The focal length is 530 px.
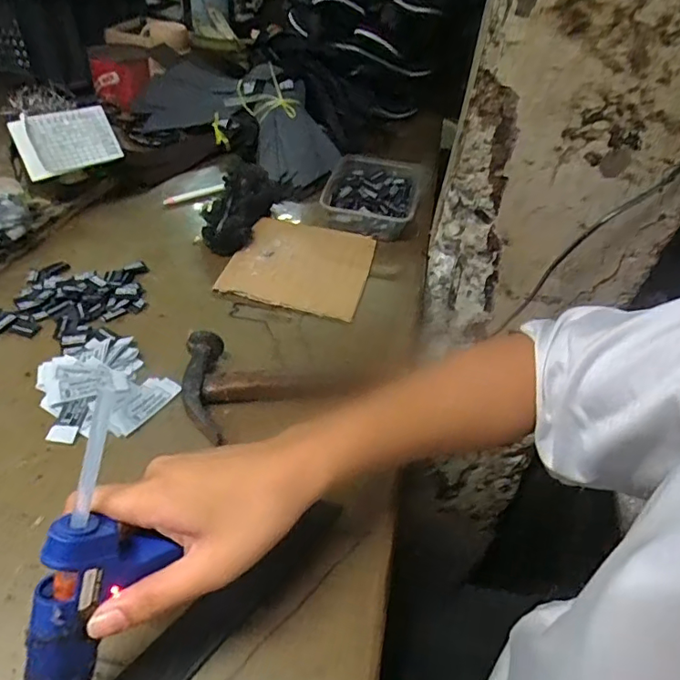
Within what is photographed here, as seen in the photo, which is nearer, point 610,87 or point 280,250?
point 610,87

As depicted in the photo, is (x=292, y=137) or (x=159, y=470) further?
(x=292, y=137)

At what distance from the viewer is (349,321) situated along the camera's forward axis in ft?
1.83

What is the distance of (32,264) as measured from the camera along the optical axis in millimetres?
566

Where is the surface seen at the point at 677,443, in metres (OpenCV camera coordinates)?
(0.179, 0.055, 0.282)

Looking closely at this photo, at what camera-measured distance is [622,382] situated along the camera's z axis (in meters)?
0.30

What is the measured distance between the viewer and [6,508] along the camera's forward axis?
0.36 meters

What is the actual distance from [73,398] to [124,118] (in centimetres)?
59.0

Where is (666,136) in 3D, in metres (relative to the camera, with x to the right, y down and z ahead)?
(0.269, -0.167, 0.442)

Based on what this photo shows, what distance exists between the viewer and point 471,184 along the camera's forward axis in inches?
20.26

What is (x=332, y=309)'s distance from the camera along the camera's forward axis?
0.56 metres

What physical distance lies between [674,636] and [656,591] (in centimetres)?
2.2

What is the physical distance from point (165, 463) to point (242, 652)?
13.2cm

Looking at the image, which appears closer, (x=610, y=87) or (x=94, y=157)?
(x=610, y=87)

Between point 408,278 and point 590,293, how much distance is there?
7.67 inches

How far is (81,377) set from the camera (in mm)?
437

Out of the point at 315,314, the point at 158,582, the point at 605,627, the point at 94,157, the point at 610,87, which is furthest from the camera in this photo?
the point at 94,157

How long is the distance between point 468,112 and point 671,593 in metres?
0.41

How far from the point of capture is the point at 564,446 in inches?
13.87

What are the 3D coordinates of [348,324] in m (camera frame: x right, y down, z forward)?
(0.009, -0.017, 0.553)

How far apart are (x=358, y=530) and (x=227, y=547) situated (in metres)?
0.15

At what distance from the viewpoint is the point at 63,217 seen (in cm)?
63.4

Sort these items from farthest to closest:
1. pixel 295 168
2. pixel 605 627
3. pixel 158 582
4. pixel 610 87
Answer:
pixel 295 168
pixel 610 87
pixel 158 582
pixel 605 627
